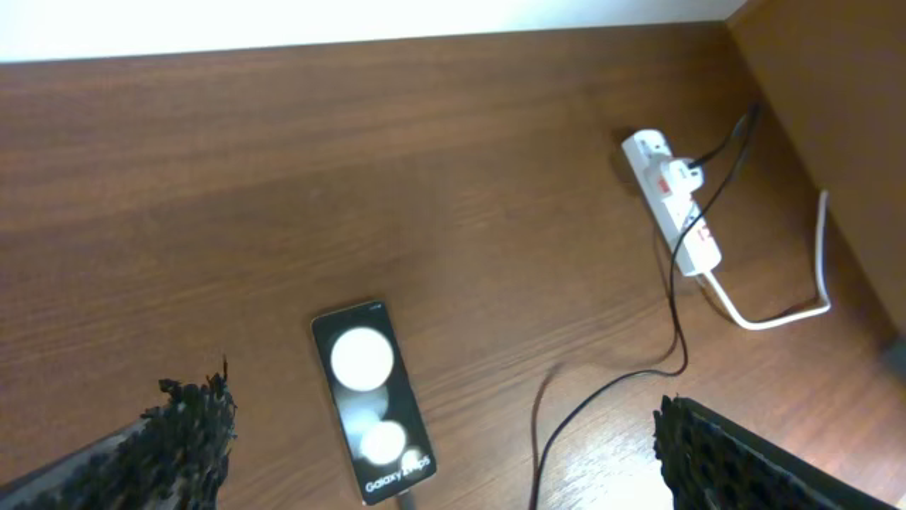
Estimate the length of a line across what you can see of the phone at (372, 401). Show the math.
True size ≈ 6.7 cm
Endpoints: (338, 413), (411, 389)
Size in the image = sqrt((411 - 338)^2 + (413 - 389)^2) = 77 px
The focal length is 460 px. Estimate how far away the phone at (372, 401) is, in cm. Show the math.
Depth = focal length * true size / size in the image = 460 * 6.7 / 77 = 40.0 cm
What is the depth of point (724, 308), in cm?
62.6
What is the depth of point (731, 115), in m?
0.777
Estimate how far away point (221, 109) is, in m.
0.438
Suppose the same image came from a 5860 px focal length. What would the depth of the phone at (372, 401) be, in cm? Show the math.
Depth = focal length * true size / size in the image = 5860 * 6.7 / 77 = 509.9 cm
